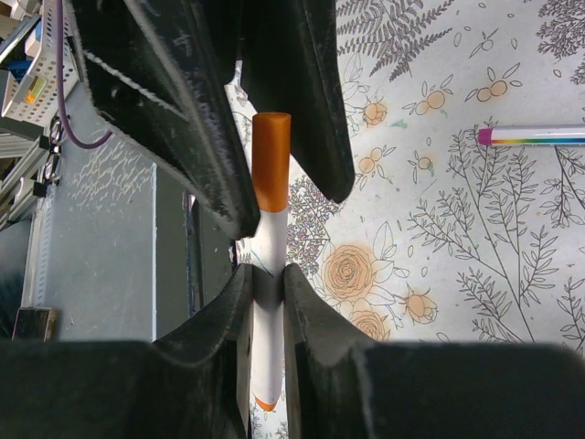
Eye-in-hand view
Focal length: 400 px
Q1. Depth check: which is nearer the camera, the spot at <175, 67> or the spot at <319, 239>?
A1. the spot at <175, 67>

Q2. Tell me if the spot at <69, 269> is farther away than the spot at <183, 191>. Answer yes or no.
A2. yes

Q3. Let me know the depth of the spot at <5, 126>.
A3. 203.7 cm

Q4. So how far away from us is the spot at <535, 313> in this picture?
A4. 20.4 cm

